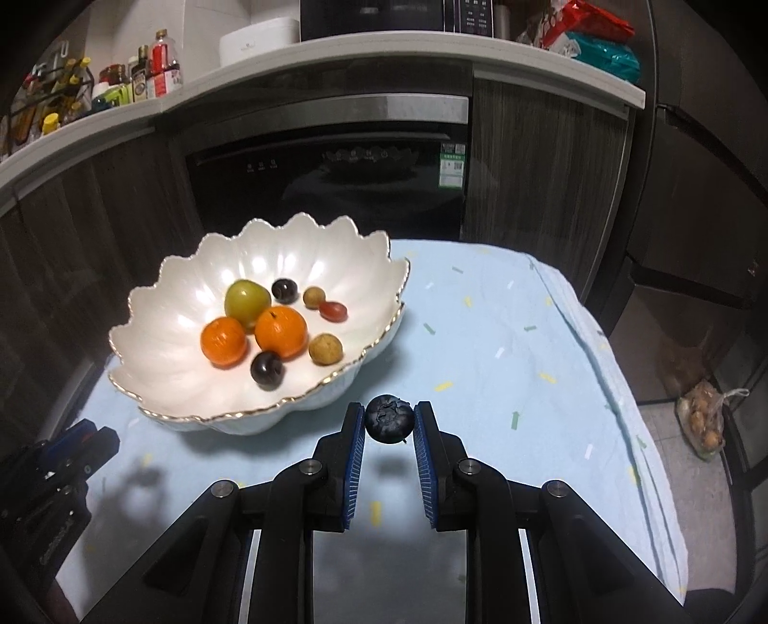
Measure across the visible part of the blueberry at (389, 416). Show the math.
Real size ≈ 2.1 cm
Opposite edges: (387, 444), (391, 395)
Size in the image = sqrt((391 - 387)^2 + (444 - 395)^2) = 49 px
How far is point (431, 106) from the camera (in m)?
0.378
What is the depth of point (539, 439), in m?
0.183
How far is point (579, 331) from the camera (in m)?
0.256
